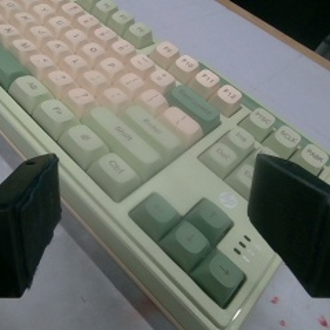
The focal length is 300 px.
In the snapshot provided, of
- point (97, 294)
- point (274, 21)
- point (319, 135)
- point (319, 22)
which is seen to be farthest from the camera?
point (274, 21)

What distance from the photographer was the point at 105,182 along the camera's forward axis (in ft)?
0.467

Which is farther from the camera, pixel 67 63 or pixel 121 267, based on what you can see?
pixel 67 63

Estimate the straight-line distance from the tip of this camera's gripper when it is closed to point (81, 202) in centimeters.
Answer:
4.7

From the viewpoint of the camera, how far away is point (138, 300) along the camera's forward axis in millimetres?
137

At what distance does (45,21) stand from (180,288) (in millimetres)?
200

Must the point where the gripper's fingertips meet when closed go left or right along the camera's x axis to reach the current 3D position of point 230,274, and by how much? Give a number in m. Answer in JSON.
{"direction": "right", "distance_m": 0.031}

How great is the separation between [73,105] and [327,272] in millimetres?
140

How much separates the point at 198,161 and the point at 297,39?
1.661m

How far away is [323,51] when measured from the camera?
59.69 inches

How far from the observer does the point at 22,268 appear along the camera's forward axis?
0.067 metres

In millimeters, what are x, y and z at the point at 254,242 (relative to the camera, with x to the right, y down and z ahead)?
(43, 38, 152)

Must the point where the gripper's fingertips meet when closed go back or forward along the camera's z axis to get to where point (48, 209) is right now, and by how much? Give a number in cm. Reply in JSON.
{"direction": "back", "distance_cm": 2.8}

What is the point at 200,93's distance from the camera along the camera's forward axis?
0.686 ft

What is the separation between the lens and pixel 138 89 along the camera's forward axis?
0.620 ft

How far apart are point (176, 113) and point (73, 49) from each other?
86 millimetres

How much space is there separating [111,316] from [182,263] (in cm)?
3.9

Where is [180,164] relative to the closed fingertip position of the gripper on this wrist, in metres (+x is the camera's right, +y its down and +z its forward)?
(0.012, -0.007, 0.055)

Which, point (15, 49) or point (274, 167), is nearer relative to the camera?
point (274, 167)

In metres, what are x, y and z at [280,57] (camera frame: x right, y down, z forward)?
(0.137, -0.130, 0.377)

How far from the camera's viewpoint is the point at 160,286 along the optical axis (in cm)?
12.9

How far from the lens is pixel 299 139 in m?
0.195

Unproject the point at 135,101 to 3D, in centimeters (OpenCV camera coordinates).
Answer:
(-1.9, -4.0, 18.7)

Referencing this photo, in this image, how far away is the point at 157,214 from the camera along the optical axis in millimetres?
136

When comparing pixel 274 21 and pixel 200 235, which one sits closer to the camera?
pixel 200 235

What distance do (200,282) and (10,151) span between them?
0.403 ft

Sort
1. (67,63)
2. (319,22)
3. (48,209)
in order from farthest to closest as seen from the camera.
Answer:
(319,22)
(67,63)
(48,209)
